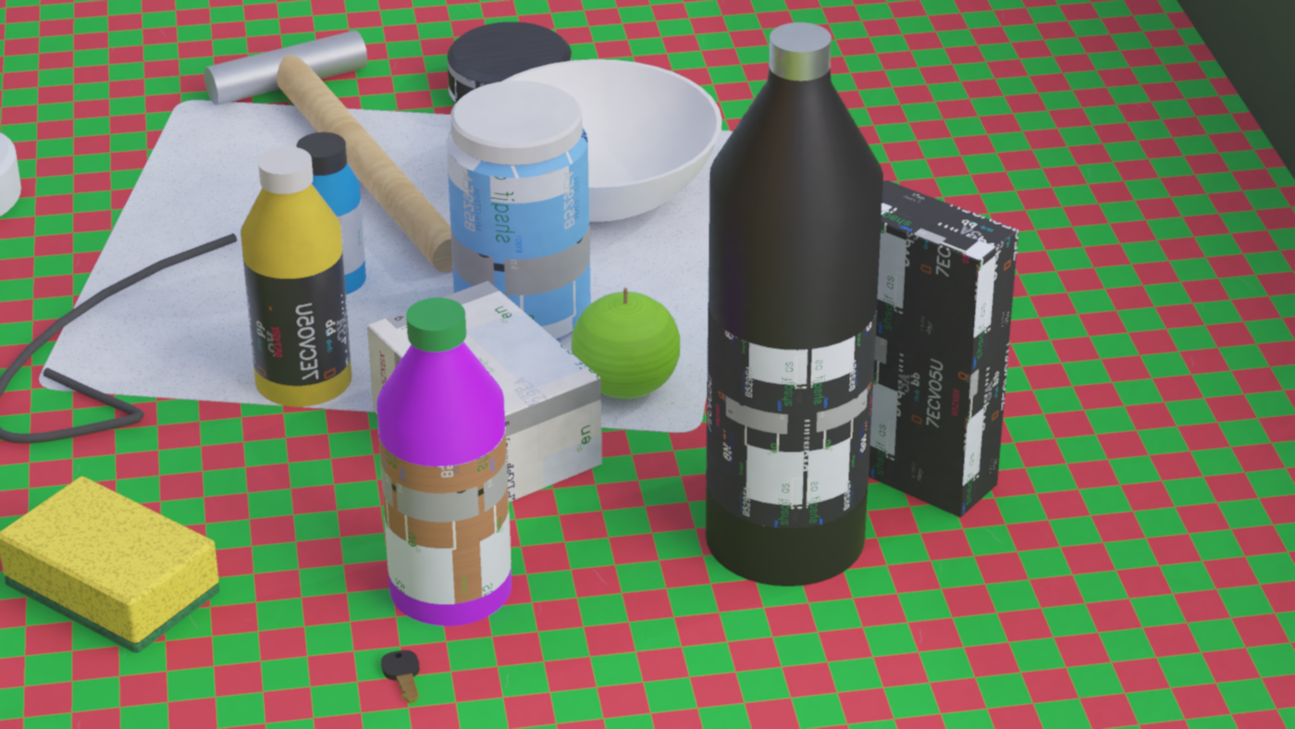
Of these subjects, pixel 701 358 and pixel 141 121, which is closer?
pixel 701 358

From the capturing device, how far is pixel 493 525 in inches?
59.59

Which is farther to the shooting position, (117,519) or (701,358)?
(701,358)

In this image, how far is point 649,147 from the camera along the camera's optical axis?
1.918 meters

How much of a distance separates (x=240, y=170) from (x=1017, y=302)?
0.521 metres

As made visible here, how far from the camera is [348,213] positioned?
69.47 inches

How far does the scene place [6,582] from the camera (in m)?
1.563

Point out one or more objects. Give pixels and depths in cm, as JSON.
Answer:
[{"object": "sponge", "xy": [109, 563], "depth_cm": 152.4}]

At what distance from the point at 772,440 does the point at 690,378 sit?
21.8 cm

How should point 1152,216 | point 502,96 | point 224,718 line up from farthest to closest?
point 1152,216, point 502,96, point 224,718

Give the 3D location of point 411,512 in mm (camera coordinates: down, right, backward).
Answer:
(77, -122, -1498)

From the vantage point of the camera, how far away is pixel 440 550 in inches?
59.35

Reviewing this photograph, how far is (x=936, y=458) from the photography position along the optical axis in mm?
1600

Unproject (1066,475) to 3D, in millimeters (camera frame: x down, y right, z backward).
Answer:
(63, 237, -1642)

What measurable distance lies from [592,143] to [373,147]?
0.482 ft

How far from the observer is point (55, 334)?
5.766 ft

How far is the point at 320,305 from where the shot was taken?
1.664m

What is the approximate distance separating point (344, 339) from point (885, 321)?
1.079ft
